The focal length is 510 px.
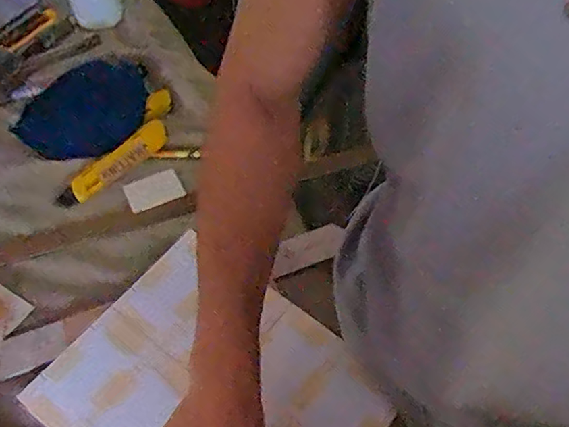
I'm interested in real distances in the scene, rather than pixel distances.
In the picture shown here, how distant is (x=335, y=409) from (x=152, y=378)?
0.17 m

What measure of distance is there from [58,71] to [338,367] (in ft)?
1.77

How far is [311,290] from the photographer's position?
1.653 feet

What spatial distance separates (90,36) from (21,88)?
0.13 metres

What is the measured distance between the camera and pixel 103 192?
57.7 centimetres

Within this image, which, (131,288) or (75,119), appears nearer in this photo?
(131,288)

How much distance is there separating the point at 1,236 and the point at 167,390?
0.26m

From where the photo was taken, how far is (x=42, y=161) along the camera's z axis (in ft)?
2.01

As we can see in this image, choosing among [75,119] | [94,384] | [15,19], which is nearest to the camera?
[94,384]

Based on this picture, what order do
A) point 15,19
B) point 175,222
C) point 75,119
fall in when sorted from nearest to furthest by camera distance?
point 175,222 → point 75,119 → point 15,19

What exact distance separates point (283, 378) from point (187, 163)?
0.28 m

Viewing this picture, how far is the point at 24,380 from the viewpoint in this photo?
45.7 cm

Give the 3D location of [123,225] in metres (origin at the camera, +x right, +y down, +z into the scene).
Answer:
(-0.177, 0.014, 0.555)

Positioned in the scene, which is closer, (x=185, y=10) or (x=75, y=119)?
(x=75, y=119)

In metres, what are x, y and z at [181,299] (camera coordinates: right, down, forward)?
(-0.100, 0.085, 0.489)

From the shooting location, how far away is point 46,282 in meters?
0.51

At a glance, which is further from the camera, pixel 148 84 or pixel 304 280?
pixel 148 84

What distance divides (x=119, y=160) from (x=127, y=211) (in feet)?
0.21

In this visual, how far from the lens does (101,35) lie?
2.416 feet

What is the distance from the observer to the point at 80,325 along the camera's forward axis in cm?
47.8

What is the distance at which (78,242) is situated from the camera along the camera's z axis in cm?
54.0

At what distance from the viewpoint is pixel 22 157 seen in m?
0.61

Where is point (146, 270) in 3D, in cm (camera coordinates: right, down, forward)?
(-14.3, 6.0, 52.1)
